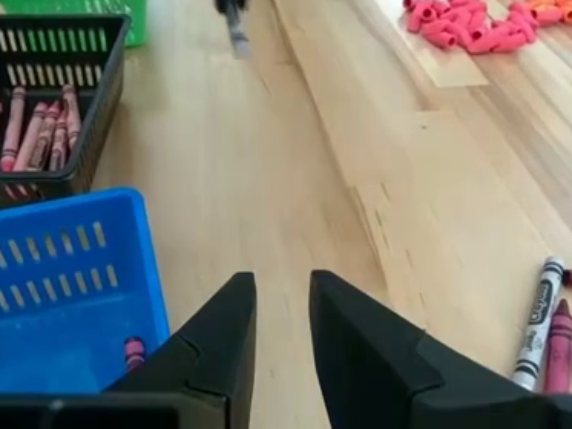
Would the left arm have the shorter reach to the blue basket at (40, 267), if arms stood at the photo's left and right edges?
Yes.
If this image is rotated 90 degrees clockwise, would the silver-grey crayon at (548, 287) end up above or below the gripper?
Below.
